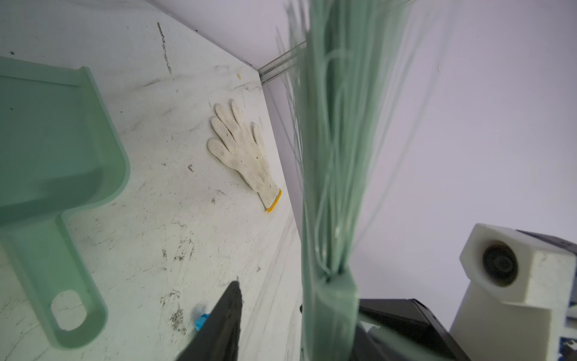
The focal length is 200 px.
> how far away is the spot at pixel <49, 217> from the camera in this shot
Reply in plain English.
I'd say 14.5 centimetres.
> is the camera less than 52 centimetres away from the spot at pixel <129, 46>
yes
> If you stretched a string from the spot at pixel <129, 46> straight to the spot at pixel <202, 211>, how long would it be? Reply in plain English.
My estimate is 20.8 centimetres.
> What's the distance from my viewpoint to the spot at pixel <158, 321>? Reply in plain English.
It's 20.8 centimetres away.
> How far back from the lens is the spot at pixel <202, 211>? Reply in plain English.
Roughly 28.4 centimetres.
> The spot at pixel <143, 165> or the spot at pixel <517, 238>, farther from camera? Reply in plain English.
Probably the spot at pixel <143, 165>.
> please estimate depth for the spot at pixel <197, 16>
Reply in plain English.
I'd estimate 35.9 centimetres.
